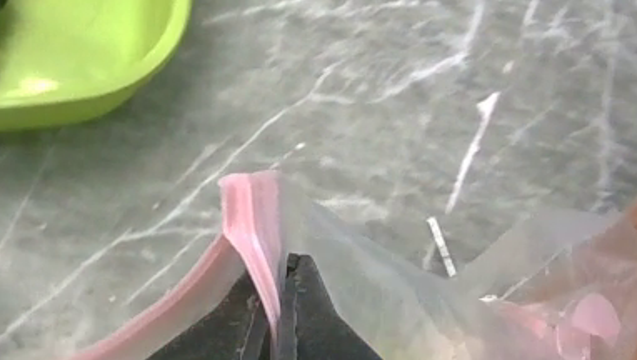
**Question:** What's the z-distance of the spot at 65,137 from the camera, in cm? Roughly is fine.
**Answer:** approx. 41 cm

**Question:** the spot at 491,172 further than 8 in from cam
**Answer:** yes

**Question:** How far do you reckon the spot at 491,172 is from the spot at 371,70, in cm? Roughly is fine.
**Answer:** approx. 10 cm

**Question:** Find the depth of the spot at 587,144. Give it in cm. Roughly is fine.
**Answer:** approx. 50 cm

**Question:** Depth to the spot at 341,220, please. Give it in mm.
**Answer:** approx. 435 mm

